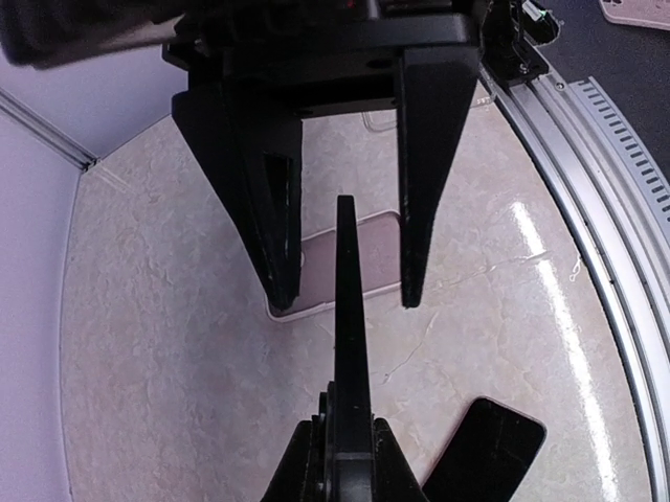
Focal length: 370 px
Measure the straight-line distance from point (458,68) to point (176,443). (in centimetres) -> 42.5
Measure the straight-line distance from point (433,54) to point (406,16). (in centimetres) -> 1.3
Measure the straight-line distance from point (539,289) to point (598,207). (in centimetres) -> 10.3
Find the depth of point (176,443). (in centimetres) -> 34.7
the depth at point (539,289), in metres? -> 0.284
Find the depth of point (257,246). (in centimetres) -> 10.8
